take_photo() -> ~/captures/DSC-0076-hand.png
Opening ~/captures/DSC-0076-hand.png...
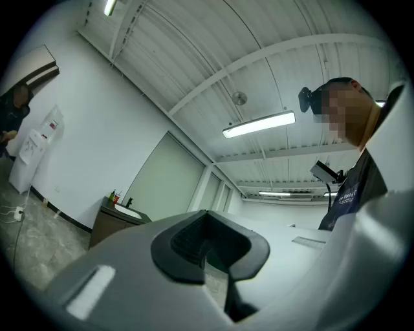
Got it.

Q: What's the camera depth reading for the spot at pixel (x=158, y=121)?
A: 1.89 m.
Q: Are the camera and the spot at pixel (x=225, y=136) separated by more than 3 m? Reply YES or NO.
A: NO.
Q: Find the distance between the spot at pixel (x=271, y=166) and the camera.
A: 2.44 m.
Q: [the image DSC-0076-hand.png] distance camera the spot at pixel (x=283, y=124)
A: 1.12 m.
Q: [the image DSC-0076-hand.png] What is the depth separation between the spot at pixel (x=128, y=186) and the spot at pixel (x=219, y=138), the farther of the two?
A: 0.90 m.
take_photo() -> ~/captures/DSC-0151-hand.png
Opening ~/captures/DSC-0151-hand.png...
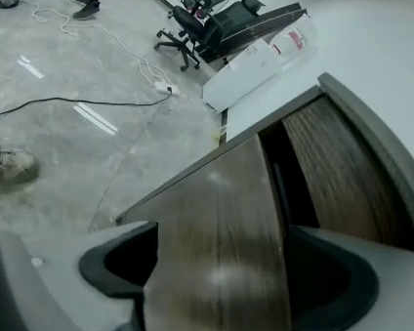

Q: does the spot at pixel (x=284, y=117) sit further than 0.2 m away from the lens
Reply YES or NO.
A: NO.
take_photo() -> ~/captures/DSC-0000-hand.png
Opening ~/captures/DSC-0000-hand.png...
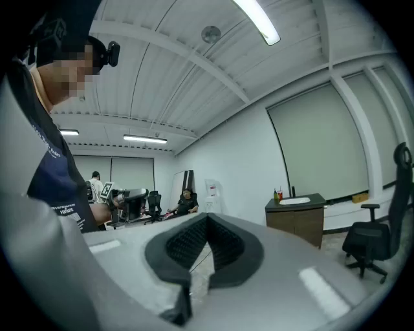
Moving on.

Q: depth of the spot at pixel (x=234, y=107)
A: 1.95 m.
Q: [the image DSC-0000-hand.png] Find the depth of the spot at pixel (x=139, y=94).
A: 1.30 m.
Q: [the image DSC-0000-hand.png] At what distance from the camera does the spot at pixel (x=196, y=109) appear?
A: 2.05 m.
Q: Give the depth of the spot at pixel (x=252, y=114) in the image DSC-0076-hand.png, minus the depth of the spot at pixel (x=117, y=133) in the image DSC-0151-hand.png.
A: 0.79 m.
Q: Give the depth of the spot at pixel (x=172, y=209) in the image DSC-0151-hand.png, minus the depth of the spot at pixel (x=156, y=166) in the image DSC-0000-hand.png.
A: -3.65 m.
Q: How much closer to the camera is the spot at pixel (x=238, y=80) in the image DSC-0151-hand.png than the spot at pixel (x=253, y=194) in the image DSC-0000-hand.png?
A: 0.57 m.
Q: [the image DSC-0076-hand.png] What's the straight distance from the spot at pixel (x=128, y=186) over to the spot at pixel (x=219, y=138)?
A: 2.15 m.
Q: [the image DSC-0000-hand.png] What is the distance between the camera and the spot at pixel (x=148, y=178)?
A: 3.60 m.
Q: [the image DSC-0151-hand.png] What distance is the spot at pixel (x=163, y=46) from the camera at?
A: 1.33 m.
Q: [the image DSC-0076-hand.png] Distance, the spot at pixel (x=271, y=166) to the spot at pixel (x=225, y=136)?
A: 1.72 m.
